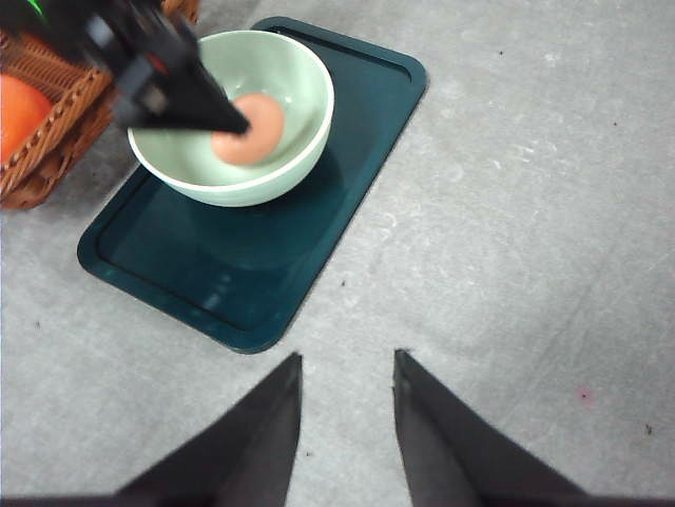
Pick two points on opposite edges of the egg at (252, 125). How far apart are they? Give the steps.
Real span: about 5.4 cm
Endpoints: (229, 162), (272, 97)
Apparent span = sqrt((272 - 229)^2 + (162 - 97)^2) = 78 px
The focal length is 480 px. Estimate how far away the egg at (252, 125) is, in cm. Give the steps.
Depth = focal length * real span / apparent span = 480 * 5.4 / 78 = 33.2 cm
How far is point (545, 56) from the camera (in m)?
0.39
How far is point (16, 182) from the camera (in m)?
0.30
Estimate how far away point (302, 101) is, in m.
0.34
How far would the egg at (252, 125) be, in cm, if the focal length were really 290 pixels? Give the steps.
Depth = focal length * real span / apparent span = 290 * 5.4 / 78 = 20.1 cm
